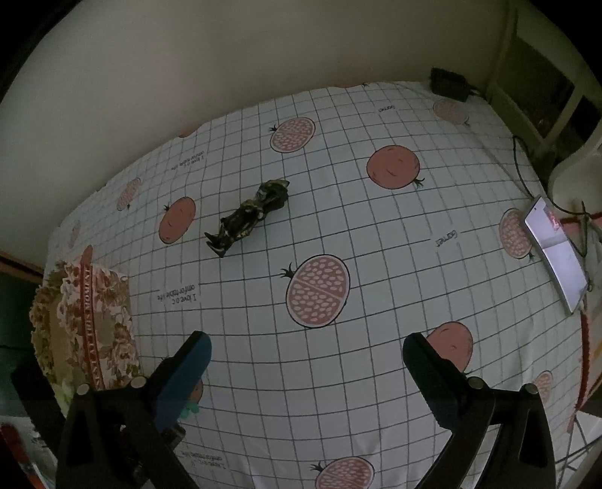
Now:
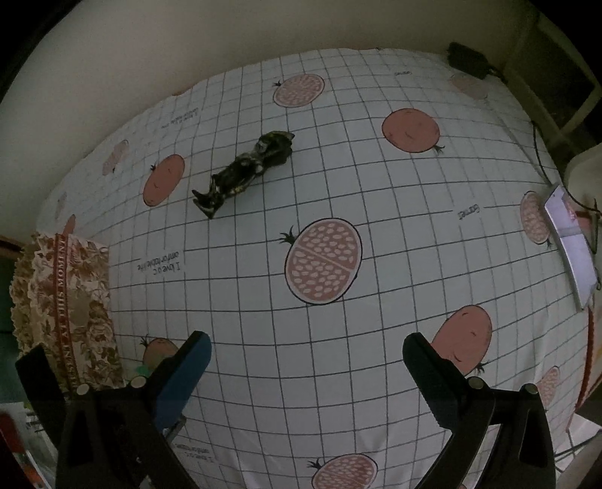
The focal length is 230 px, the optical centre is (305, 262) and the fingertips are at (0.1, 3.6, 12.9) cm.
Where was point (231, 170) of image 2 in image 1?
[237, 216]
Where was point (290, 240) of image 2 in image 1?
[289, 275]
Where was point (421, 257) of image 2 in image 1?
[402, 283]
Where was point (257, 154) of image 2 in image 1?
[258, 201]
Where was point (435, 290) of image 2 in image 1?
[415, 311]
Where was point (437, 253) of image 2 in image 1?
[417, 278]
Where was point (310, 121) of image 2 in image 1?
[303, 166]
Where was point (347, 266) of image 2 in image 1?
[337, 295]
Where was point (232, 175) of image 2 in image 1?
[238, 220]
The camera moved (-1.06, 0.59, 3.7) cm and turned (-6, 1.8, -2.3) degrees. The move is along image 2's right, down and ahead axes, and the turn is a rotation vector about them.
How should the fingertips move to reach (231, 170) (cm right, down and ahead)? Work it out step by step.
In image 1: (237, 216)
Lens distortion: too large to triangulate
Depth by eye ≈ 18.1 cm
Right of the camera ≈ -6.5 cm
Down from the camera ≈ -8.0 cm
From the fingertips = (right, down, depth) − fingertips = (-6.5, -8.0, 18.1) − (0.1, 3.6, 12.9) = (-6.6, -11.6, 5.2) cm
Between the fingers? no
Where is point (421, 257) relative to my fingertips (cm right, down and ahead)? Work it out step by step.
In image 1: (402, 283)
Lens distortion: too large to triangulate
Depth by eye ≈ 17.4 cm
Right of the camera ≈ 9.6 cm
Down from the camera ≈ -0.4 cm
From the fingertips = (right, down, depth) − fingertips = (9.6, -0.4, 17.4) − (0.1, 3.6, 12.9) = (9.5, -4.0, 4.5) cm
Between the fingers? no
